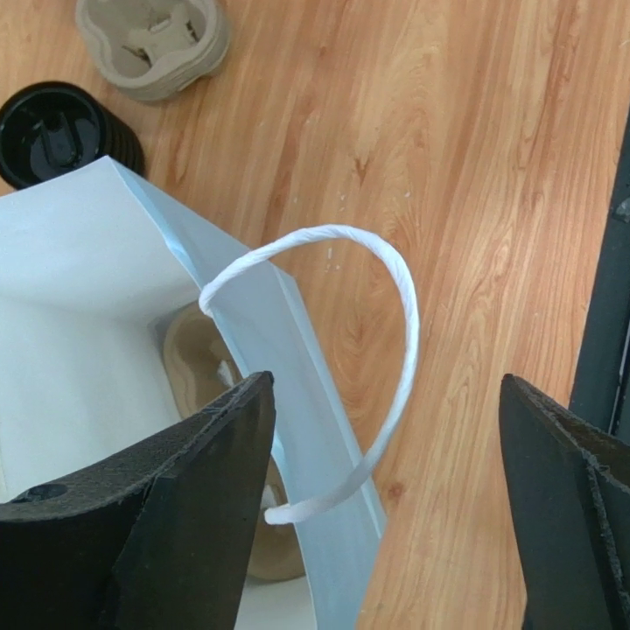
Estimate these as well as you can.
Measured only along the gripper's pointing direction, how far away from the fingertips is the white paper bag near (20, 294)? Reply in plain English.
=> Counting only the direction the gripper points, the white paper bag near (20, 294) is ahead of the jaw tips by 11.6 cm.
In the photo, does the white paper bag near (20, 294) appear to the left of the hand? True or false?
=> true
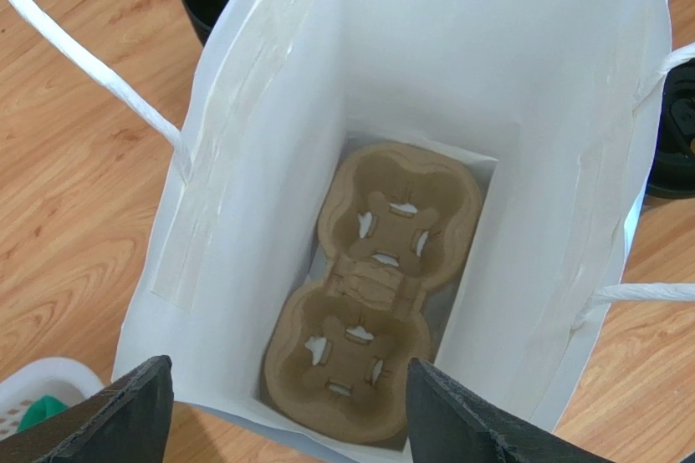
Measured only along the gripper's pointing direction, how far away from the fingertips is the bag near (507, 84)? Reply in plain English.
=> Counting only the direction the gripper points, the bag near (507, 84) is ahead of the jaw tips by 20.3 cm.
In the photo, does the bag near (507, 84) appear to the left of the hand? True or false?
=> false
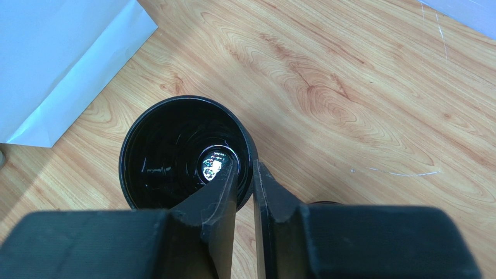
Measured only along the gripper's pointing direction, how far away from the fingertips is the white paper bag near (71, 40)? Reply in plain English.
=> Counting only the direction the gripper points, the white paper bag near (71, 40) is ahead of the jaw tips by 14.8 cm.
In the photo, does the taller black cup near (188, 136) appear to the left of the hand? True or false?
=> true
